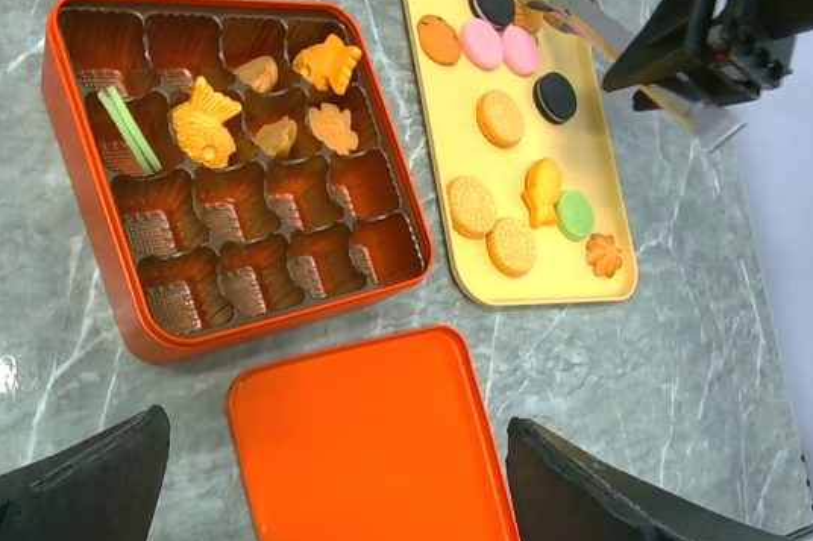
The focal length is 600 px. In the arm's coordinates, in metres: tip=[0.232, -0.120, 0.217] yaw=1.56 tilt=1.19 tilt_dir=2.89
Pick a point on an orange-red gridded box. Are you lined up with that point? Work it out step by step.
Orange-red gridded box: pixel (153, 344)
Going straight down, the gripper lands at: (154, 465)
Offset right in the image ≈ -0.015 m
Offset up in the image ≈ 0.056 m
Image right, in the arm's axes = (cos(yaw), sin(yaw)) = (cos(1.56), sin(1.56)) = (0.011, 1.000)
Image up, in the arm's axes = (-sin(yaw), cos(yaw)) = (-1.000, 0.011)
Move = offset right × image right + offset up × image up = -0.015 × (0.011, 1.000) + 0.056 × (-1.000, 0.011) = (-0.056, -0.014) m
Goal = tip + move = (0.232, -0.120) + (-0.056, -0.014) = (0.176, -0.134) m
Distance to move = √((-0.056)² + (-0.014)²) = 0.058 m
Lined up (within 0.02 m)? 0.058 ≥ 0.02, so no
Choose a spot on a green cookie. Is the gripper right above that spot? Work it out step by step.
Green cookie: pixel (575, 212)
Going straight down, the gripper lands at: (154, 465)
Offset right in the image ≈ 0.335 m
Offset up in the image ≈ 0.236 m
Image right, in the arm's axes = (cos(yaw), sin(yaw)) = (cos(1.56), sin(1.56)) = (0.011, 1.000)
Image up, in the arm's axes = (-sin(yaw), cos(yaw)) = (-1.000, 0.011)
Move = offset right × image right + offset up × image up = 0.335 × (0.011, 1.000) + 0.236 × (-1.000, 0.011) = (-0.232, 0.338) m
Goal = tip + move = (0.232, -0.120) + (-0.232, 0.338) = (0.000, 0.218) m
Distance to move = √((-0.232)² + 0.338²) = 0.410 m
Lined up (within 0.02 m)? 0.410 ≥ 0.02, so no
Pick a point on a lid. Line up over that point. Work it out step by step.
Lid: pixel (366, 450)
Going straight down, the gripper lands at: (154, 465)
Offset right in the image ≈ 0.133 m
Offset up in the image ≈ 0.015 m
Image right, in the arm's axes = (cos(yaw), sin(yaw)) = (cos(1.56), sin(1.56)) = (0.011, 1.000)
Image up, in the arm's axes = (-sin(yaw), cos(yaw)) = (-1.000, 0.011)
Move = offset right × image right + offset up × image up = 0.133 × (0.011, 1.000) + 0.015 × (-1.000, 0.011) = (-0.014, 0.133) m
Goal = tip + move = (0.232, -0.120) + (-0.014, 0.133) = (0.218, 0.013) m
Distance to move = √((-0.014)² + 0.133²) = 0.134 m
Lined up before moving (within 0.02 m)? 0.134 ≥ 0.02, so no
